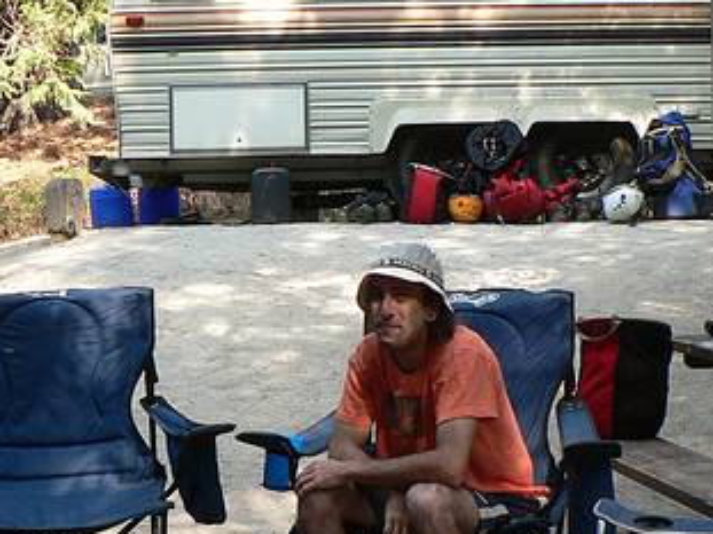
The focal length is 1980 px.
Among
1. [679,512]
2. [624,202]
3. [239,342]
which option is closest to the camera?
[679,512]

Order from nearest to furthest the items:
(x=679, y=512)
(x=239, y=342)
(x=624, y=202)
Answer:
(x=679, y=512)
(x=239, y=342)
(x=624, y=202)

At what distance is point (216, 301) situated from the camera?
8.28 m

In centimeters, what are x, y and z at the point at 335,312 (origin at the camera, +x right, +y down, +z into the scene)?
(-8, 19, 810)

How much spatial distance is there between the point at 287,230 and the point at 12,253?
1489mm

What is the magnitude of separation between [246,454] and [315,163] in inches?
190

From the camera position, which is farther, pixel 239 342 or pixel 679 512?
pixel 239 342

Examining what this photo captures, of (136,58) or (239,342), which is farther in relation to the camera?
(136,58)

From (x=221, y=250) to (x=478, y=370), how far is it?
4.83m

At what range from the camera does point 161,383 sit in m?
7.32

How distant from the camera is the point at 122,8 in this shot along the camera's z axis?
36.5ft

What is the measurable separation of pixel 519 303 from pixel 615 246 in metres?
4.32

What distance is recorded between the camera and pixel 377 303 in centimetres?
446

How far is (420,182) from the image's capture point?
10.8 meters

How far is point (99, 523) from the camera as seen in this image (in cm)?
470

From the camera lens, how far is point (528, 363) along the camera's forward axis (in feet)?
16.2

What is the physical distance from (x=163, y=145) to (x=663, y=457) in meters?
6.17

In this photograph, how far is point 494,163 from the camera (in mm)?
11021

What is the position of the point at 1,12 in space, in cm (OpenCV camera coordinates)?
(-303, -217, 1688)

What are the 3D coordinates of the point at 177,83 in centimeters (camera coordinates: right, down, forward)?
(-101, -103, 1115)

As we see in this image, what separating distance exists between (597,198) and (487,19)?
1.28m

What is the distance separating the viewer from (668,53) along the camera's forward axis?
36.9 ft
